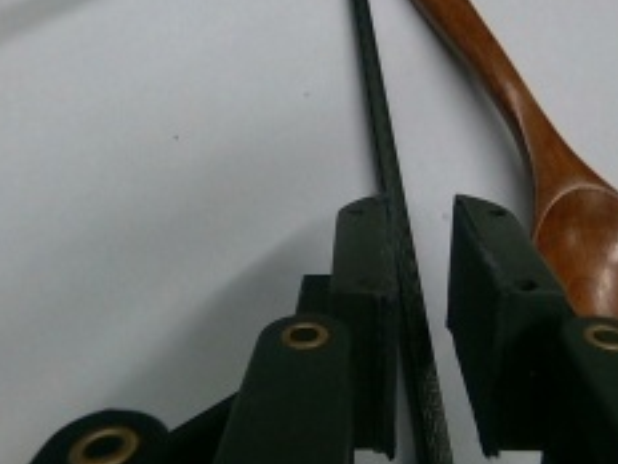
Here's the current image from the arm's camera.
How far does point (230,201) lie from the point of view of this shot? Tell me briefly. Answer: It's about 13.1 cm away.
Is point (483,305) nearer the camera than point (302,182), or is it the reverse? Tell me briefly. Answer: Pretty sure it's point (483,305).
Depth comparison between point (67,94) and point (400,220): which is farther? Tell me briefly. Answer: Point (67,94) is further away.
